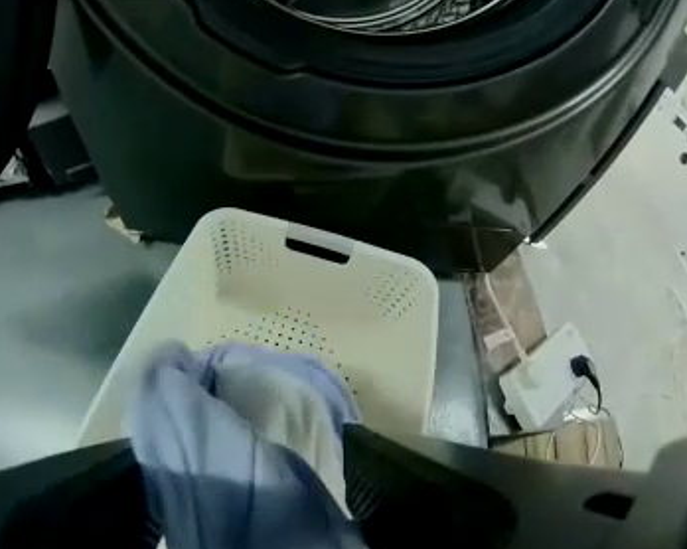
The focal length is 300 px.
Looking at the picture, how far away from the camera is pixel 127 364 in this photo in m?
0.191

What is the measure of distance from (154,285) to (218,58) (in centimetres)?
29.1

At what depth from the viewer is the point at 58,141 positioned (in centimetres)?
27.9

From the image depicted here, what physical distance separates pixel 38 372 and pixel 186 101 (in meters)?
0.385

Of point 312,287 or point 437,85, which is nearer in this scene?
point 437,85

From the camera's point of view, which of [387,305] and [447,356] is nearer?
[387,305]

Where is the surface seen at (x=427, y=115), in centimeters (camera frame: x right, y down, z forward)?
(8.3, -14.5, 26.8)

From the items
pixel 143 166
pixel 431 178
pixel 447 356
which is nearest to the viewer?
pixel 143 166

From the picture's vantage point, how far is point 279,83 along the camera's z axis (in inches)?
8.80

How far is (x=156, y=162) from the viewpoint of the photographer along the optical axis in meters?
0.269

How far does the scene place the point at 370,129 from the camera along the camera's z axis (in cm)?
27.2

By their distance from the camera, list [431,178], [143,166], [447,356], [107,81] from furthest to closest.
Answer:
[447,356] → [431,178] → [143,166] → [107,81]

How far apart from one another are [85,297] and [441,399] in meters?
0.511

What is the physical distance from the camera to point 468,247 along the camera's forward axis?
1.531 feet

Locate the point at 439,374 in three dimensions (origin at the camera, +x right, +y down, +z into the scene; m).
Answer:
(0.135, 0.134, 0.411)

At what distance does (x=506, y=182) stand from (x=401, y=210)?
5.45 inches

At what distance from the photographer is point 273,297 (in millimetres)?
363

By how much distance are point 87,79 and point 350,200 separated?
0.305 m

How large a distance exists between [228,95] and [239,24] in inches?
2.41

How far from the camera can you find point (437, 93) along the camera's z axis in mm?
251

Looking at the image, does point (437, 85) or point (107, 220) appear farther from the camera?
point (107, 220)

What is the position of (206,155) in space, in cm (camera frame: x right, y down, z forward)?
(-13.5, -12.6, 27.1)

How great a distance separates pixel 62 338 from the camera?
0.273m
